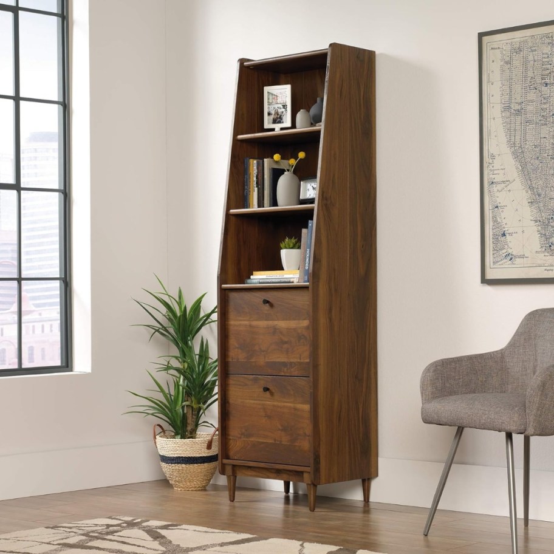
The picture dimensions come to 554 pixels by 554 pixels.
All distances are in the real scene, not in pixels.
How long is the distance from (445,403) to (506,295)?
80 cm

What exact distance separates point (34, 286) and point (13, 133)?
2.51ft

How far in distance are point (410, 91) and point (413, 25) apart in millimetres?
301

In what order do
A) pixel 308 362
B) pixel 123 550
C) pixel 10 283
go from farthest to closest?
pixel 10 283
pixel 308 362
pixel 123 550

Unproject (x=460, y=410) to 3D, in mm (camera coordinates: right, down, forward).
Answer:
(633, 459, 3264)

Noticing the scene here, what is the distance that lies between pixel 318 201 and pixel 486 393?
1058mm

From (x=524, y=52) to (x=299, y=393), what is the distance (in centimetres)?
170

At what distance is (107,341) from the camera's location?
16.0ft

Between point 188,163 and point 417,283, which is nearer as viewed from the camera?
point 417,283

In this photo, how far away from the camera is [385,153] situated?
4324mm

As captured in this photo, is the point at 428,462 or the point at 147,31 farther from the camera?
the point at 147,31

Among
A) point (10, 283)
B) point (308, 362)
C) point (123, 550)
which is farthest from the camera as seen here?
point (10, 283)

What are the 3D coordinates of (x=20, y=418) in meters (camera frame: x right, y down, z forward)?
(-1.22, 0.67, 4.50)

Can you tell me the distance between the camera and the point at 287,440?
4.04 metres

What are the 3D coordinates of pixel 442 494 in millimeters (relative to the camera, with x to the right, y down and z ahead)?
(716, 942, 4098)

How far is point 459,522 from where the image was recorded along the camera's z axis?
375 centimetres

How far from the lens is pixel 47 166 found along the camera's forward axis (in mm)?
4859

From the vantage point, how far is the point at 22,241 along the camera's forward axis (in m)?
4.73

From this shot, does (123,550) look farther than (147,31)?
No

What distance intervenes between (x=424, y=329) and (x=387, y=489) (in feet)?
2.40

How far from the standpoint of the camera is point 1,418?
443cm

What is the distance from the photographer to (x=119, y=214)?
4.99 m

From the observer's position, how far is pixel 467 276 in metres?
4.06
